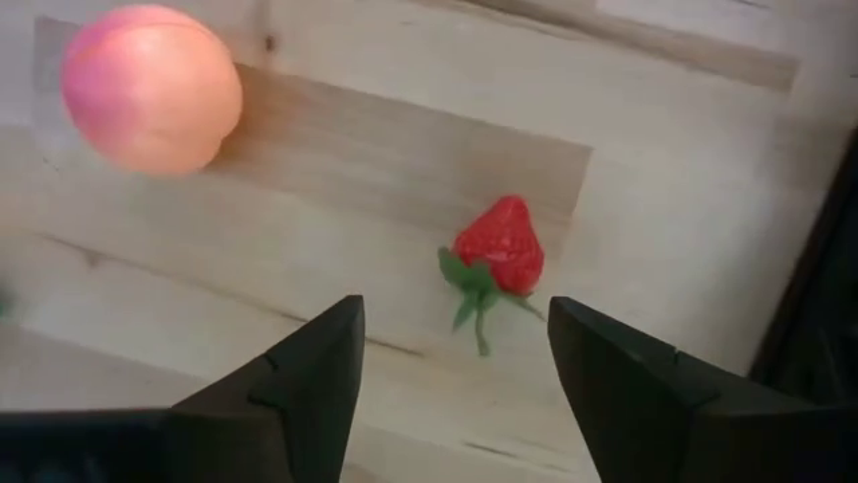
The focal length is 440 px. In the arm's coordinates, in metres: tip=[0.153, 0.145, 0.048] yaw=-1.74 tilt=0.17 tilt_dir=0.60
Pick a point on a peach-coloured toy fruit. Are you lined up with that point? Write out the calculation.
Peach-coloured toy fruit: pixel (150, 75)
Where the gripper would land: (472, 267)
Gap right in the image ≈ -0.096 m
Gap up in the image ≈ 0.061 m
Image right, in the arm's axes = (cos(yaw), sin(yaw)) = (cos(-1.74), sin(-1.74)) = (-0.168, -0.986)
Image up, in the arm's axes = (-sin(yaw), cos(yaw)) = (0.986, -0.168)
Move = gap right × image right + gap up × image up = -0.096 × (-0.168, -0.986) + 0.061 × (0.986, -0.168) = (0.076, 0.084) m
New position = tip + move = (0.153, 0.145) + (0.076, 0.084) = (0.229, 0.229) m
Distance to move = √(0.076² + 0.084²) = 0.113 m
Lined up (within 0.02 m)? 0.113 ≥ 0.02, so no
